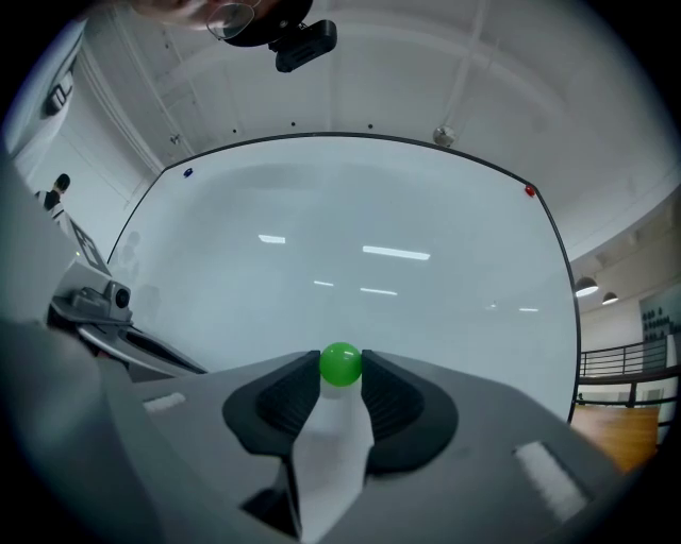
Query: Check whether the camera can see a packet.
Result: no
